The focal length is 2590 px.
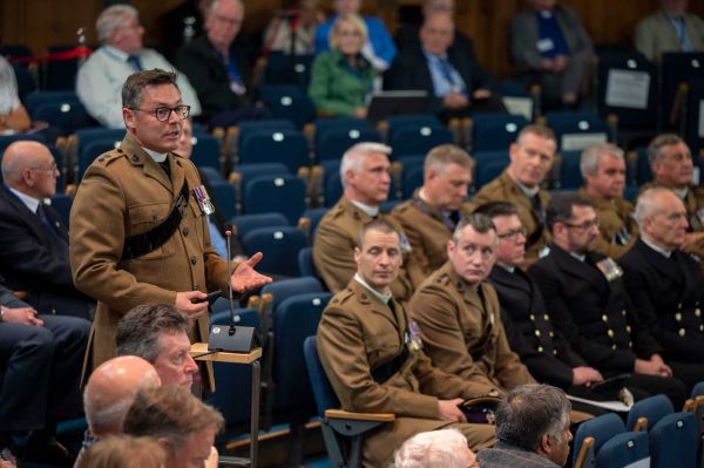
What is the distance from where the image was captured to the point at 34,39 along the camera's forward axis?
1773cm

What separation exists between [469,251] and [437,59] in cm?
750

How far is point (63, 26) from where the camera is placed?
1792 centimetres

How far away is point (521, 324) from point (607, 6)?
442 inches

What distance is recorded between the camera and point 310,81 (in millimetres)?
17266

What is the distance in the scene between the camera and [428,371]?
32.1 feet

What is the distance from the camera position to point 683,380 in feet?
38.0

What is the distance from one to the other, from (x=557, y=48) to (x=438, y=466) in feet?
42.6

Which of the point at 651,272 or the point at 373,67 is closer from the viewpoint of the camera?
the point at 651,272

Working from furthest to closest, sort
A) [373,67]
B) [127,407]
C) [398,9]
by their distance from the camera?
1. [398,9]
2. [373,67]
3. [127,407]

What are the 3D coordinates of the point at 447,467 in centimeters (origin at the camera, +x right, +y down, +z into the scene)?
(24, 57, 637)

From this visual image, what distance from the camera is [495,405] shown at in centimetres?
945

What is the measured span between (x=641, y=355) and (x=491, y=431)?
9.08 feet

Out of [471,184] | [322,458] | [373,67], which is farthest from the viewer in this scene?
[373,67]

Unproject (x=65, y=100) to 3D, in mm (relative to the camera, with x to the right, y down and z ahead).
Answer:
(-1611, -751, 14555)

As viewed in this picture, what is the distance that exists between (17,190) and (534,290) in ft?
7.33

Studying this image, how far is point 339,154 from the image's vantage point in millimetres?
14883

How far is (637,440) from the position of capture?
8.84m

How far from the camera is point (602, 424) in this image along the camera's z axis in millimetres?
8953

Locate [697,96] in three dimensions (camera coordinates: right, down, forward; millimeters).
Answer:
(2313, -919, 17344)

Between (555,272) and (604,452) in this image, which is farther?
(555,272)

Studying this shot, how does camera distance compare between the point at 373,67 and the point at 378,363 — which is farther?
the point at 373,67

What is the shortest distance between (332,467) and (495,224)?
6.14ft
